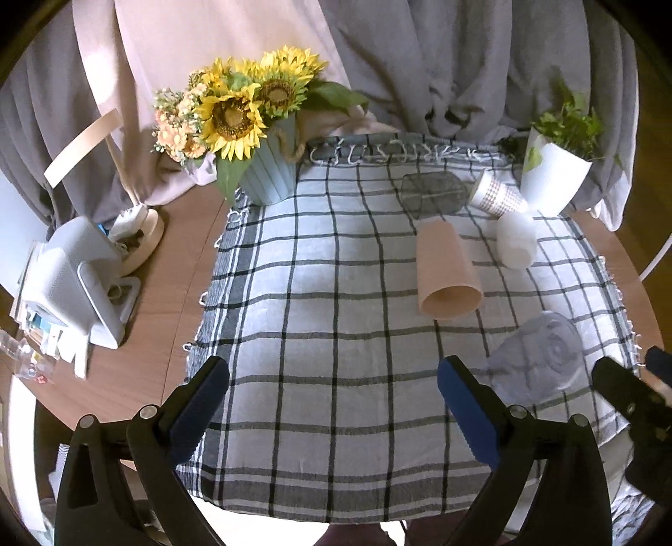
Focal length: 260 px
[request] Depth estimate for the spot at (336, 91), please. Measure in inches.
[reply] 13.7 inches.
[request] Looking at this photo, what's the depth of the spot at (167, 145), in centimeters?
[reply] 23.7 centimeters.
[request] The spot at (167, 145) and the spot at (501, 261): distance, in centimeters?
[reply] 47.8 centimeters.
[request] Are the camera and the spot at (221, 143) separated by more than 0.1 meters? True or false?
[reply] True.
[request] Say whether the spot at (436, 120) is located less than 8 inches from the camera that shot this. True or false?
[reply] False.
